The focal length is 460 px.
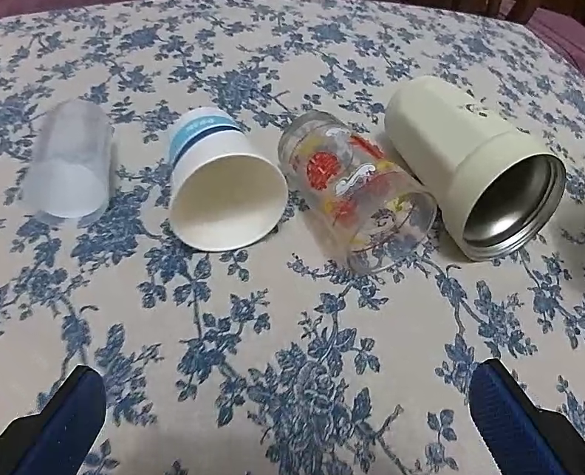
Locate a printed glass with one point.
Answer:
(360, 199)

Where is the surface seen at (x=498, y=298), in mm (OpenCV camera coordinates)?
(138, 41, 280)

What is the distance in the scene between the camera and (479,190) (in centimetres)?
24.8

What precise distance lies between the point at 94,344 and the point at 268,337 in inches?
3.85

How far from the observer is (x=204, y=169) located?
0.246 metres

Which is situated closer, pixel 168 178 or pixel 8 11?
pixel 168 178

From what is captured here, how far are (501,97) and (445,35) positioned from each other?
17.0cm

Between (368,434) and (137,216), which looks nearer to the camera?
(368,434)

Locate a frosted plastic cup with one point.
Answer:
[72, 166]

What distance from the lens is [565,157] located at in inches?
16.20

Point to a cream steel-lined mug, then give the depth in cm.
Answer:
[475,166], 25.6 cm

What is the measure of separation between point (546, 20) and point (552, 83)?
0.816 meters

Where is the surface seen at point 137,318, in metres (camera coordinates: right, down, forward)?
(-0.088, 0.046, 0.244)

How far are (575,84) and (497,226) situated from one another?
17.17 inches

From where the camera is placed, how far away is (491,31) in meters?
0.646

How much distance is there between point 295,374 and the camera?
234 mm

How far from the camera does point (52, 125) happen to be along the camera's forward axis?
0.913 ft

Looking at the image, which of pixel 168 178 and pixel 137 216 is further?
pixel 168 178

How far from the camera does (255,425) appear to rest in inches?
8.30

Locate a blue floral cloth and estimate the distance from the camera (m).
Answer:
[290,329], 0.252 m

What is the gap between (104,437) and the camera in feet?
0.642
